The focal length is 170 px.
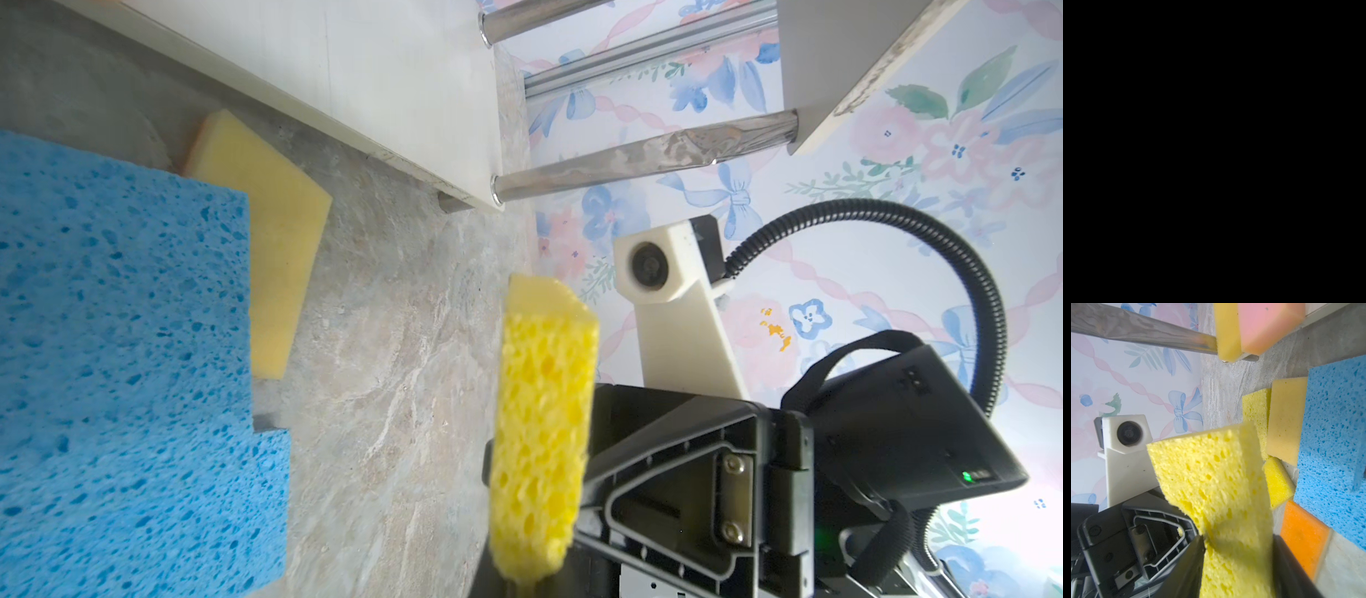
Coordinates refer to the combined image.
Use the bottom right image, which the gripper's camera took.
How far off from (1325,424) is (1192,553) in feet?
0.58

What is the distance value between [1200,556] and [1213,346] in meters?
0.28

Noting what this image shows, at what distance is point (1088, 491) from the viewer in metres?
0.54

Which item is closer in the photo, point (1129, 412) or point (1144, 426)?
point (1144, 426)

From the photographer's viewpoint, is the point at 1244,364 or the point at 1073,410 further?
the point at 1073,410

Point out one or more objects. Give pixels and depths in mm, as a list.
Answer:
- sponge (1213, 476): 79 mm

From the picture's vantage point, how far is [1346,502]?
7.01 inches

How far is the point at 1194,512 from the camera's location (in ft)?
0.32

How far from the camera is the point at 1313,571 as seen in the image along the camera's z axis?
21.9cm

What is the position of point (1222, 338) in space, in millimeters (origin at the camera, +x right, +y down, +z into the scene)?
(7, -156, 248)

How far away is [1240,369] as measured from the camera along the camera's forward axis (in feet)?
1.22

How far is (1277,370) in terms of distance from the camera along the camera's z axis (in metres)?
0.27

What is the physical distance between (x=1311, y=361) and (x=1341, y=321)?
0.05 meters

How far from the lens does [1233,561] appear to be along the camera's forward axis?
0.283 ft

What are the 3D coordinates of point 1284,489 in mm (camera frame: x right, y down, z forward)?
(107, 59, 257)

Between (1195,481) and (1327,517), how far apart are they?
7.88 inches

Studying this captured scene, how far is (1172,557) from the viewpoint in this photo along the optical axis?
128 mm

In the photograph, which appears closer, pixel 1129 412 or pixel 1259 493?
pixel 1259 493
